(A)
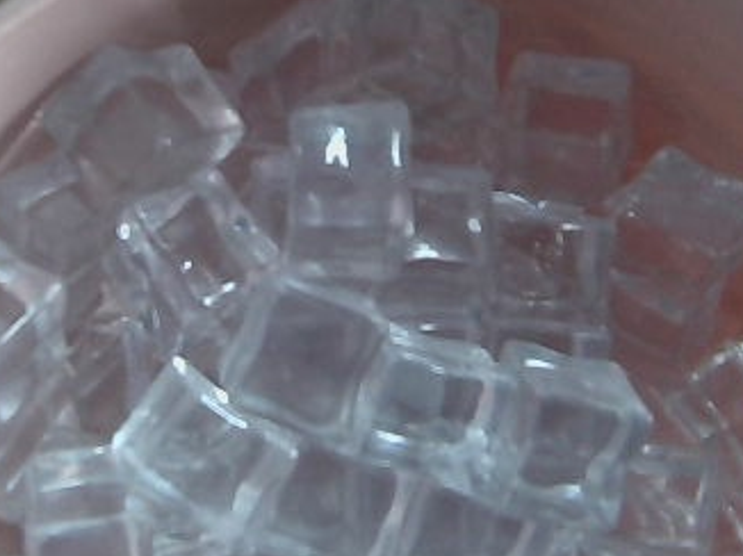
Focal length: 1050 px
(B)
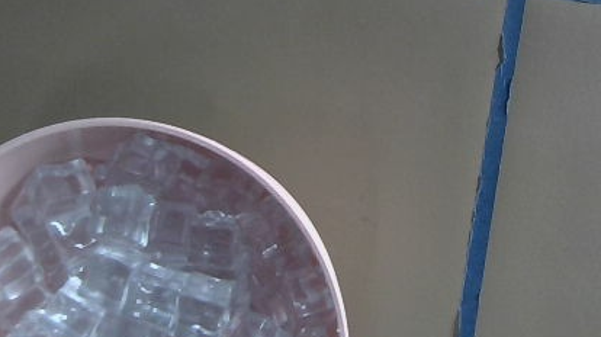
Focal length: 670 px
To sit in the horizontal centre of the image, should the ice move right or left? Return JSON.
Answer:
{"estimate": "right"}
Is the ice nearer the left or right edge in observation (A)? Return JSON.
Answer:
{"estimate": "right"}
